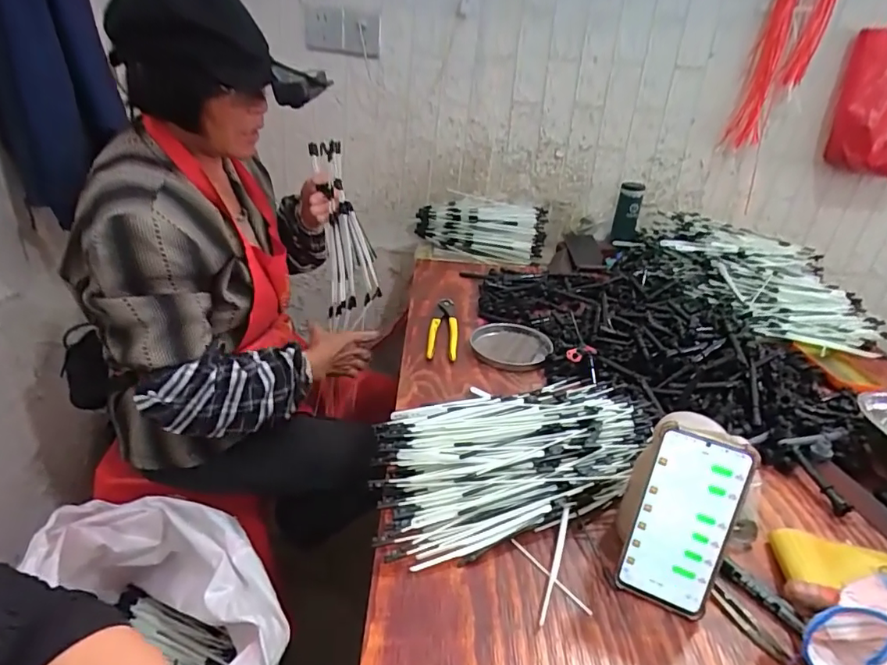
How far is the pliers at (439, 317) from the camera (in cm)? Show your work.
Opposite edges: (452, 300), (447, 357)
Physical span parallel to the image plane ≈ 9.9 cm
Apparent span = √((452 − 447)² + (357 − 300)²) = 57 px
Focal length ≈ 520 px
Distance = focal length × physical span / apparent span = 520 × 9.9 / 57 = 90.3 cm
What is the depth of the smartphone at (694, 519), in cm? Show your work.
Opposite edges: (708, 433), (646, 599)
Physical span parallel to the image plane ≈ 15.6 cm
Apparent span = √((708 − 646)² + (599 − 433)²) = 177 px
Distance = focal length × physical span / apparent span = 520 × 15.6 / 177 = 45.8 cm
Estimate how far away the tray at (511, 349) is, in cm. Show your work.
Opposite edges: (469, 344), (553, 350)
Physical span parallel to the image plane ≈ 14.0 cm
Apparent span = √((553 − 469)² + (350 − 344)²) = 84 px
Distance = focal length × physical span / apparent span = 520 × 14.0 / 84 = 86.7 cm
